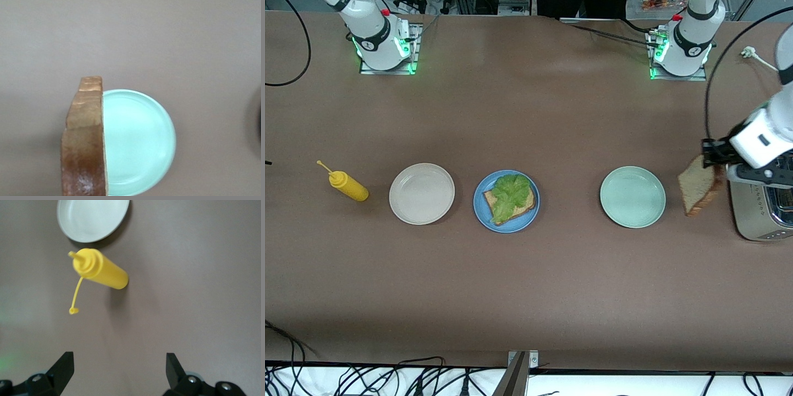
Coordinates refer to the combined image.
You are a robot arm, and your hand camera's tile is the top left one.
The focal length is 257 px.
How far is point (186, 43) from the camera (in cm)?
47.0
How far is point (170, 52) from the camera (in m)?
0.469
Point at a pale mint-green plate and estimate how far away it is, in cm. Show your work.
Pixel: (141, 141)
Opposite edges: (137, 92), (143, 192)
Size in pixels = sqrt((143 - 137)**2 + (192 - 92)**2) = 100 px
Real size ~ 19.3 cm
Distance = focal length * real size / size in pixels = 257 * 19.3 / 100 = 49.6 cm
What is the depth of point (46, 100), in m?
0.458
